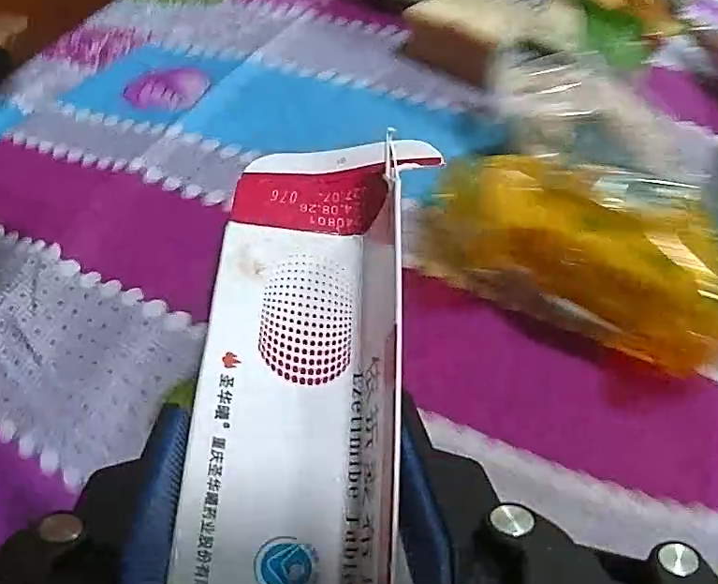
Question: For my depth test, please say which of the surface at [675, 37] and the surface at [662, 331] is the farther object.
[A] the surface at [675, 37]
[B] the surface at [662, 331]
Answer: A

Question: How far does the camera sit from the surface at [324, 38]?
[A] 9.6 in
[B] 15.1 in
Answer: A

Question: What's the distance to the surface at [297, 505] from the camera position?
[A] 4.2 in
[B] 1.0 in
[C] 2.6 in
[D] 1.6 in
Answer: A

